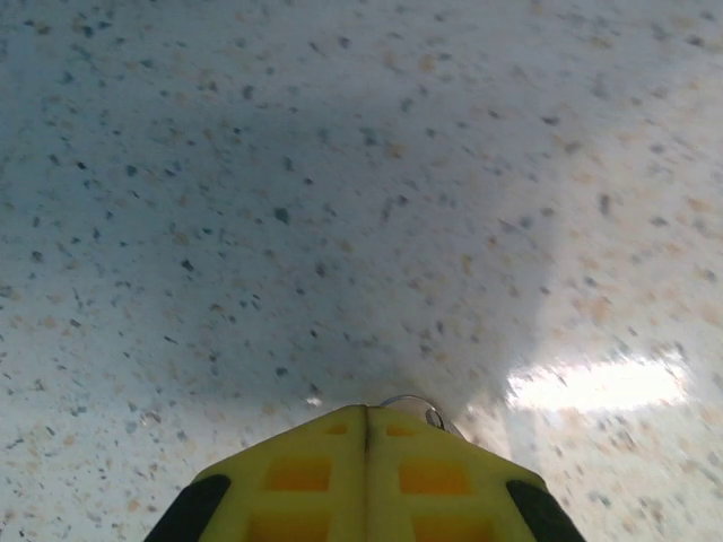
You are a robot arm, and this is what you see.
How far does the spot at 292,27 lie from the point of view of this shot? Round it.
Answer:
0.10 m.
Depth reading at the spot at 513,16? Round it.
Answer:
0.09 m.
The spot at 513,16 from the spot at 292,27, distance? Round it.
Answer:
0.05 m.
